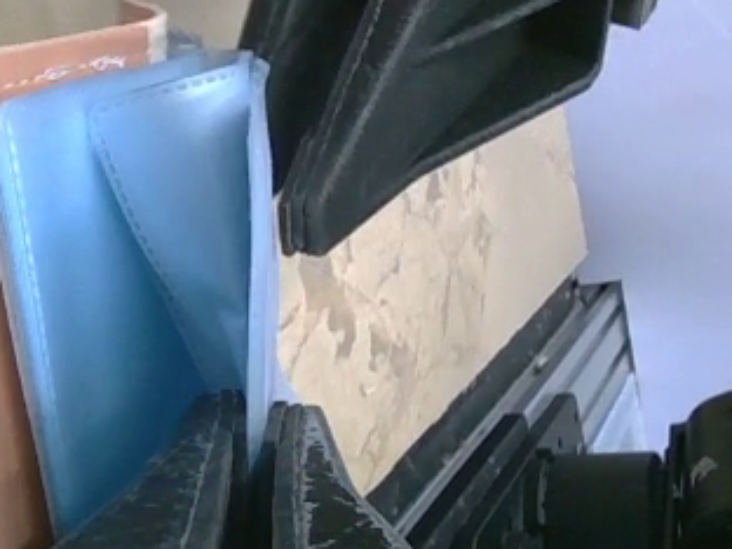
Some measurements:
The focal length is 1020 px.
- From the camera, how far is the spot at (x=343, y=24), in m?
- It's 0.178 m away.
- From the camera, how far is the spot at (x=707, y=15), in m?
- It's 0.706 m away.
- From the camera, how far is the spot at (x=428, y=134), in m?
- It's 0.188 m away.
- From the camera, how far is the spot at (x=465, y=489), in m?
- It's 0.459 m away.
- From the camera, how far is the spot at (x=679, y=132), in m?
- It's 0.734 m away.
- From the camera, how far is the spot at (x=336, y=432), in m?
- It's 0.358 m away.
